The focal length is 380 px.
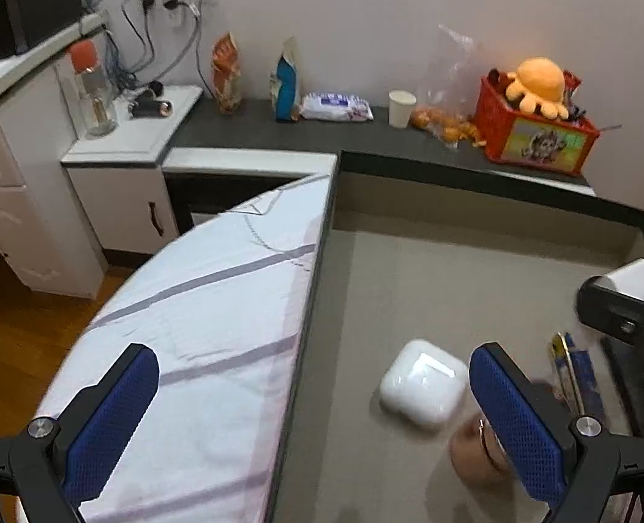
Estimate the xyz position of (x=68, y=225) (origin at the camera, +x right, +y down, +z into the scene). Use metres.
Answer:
(-0.695, -0.088, 0.866)

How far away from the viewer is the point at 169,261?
0.254 m

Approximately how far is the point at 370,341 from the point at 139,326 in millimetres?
143

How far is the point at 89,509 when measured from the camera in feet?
0.455

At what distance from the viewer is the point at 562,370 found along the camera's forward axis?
7.93 inches

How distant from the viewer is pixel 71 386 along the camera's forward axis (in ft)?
0.609

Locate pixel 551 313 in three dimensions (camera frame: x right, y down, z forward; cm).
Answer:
(16.6, 4.0, 23.7)

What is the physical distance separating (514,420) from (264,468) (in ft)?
0.446

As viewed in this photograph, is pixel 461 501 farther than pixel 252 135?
No

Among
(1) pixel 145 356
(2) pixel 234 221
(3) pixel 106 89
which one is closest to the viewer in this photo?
(1) pixel 145 356

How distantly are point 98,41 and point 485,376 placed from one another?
47.85 inches

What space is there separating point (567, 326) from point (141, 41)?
1.197 meters

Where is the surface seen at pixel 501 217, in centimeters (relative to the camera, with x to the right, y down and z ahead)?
(13.9, -3.3, 26.8)

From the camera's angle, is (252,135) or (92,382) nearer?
(92,382)

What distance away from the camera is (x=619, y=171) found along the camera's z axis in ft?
3.718

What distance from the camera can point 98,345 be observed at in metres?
0.206

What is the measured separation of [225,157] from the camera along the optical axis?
85.1 cm

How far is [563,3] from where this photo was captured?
71.7 cm

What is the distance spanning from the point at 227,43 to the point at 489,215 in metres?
0.889

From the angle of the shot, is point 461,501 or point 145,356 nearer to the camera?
point 145,356

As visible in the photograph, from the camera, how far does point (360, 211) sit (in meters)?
0.276

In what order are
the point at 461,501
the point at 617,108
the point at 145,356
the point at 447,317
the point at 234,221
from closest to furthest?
the point at 145,356
the point at 461,501
the point at 447,317
the point at 234,221
the point at 617,108

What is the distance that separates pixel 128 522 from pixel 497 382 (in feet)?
0.600
